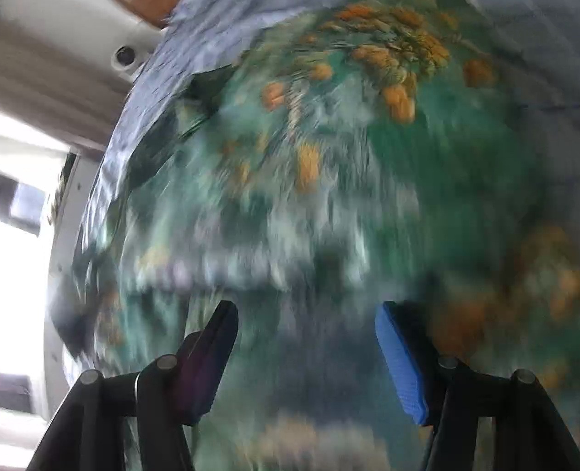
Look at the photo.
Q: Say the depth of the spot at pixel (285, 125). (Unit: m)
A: Approximately 0.149 m.
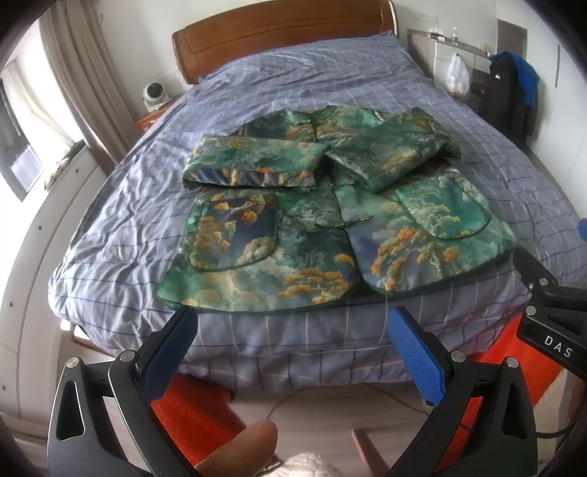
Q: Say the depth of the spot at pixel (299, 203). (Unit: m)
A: Approximately 0.362 m.
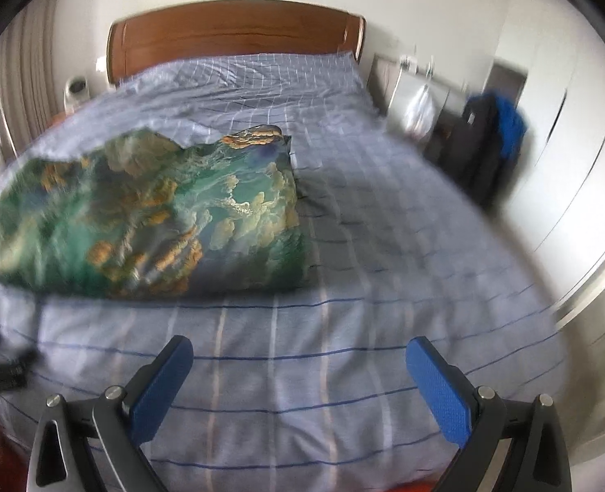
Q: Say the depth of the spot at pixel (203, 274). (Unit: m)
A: Approximately 0.231 m.
